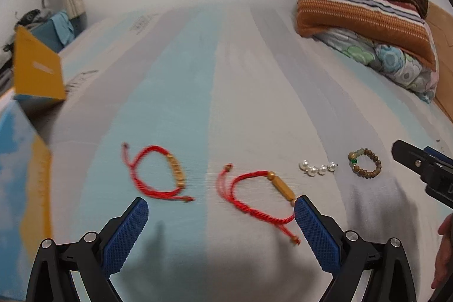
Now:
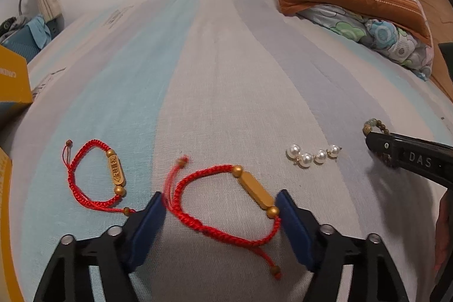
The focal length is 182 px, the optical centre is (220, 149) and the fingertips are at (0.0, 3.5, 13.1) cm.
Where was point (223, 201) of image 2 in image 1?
[261, 194]
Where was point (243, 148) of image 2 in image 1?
[270, 159]
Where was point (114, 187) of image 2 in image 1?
[176, 182]
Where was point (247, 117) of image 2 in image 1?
[272, 137]
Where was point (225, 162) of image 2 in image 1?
[262, 169]
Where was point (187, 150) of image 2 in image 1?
[230, 158]
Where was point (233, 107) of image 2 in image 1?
[262, 128]
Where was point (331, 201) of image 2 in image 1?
[330, 203]
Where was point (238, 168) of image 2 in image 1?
[271, 174]
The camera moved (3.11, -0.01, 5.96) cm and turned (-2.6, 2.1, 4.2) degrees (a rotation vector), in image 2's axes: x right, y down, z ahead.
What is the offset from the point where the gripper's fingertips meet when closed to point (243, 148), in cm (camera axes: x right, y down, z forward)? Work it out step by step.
Same point in image 1: (270, 159)
Lens distortion: too large to triangulate
Depth by eye ≈ 14.1 cm
Right of the camera = (x − centre x) × depth ÷ focal length = (243 − 220) × 14.1 ÷ 182 = 1.8 cm
Down from the camera = (y − centre y) × depth ÷ focal length = (148 − 149) × 14.1 ÷ 182 = -0.1 cm
Offset = (right, down, depth) − fingertips = (1.8, -0.1, 14.1) − (0.0, 3.5, 13.1) = (1.8, -3.6, 1.0) cm
Between the fingers? no
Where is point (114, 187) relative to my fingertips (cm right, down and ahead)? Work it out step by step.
Same point in image 1: (176, 182)
Lens distortion: too large to triangulate
Depth by eye ≈ 11.7 cm
Right of the camera ≈ -7.9 cm
Down from the camera ≈ 2.8 cm
Offset = (right, down, depth) − fingertips = (-7.9, 2.8, 11.7) − (0.0, 3.5, 13.1) = (-7.9, -0.7, -1.4) cm
Between the fingers? no
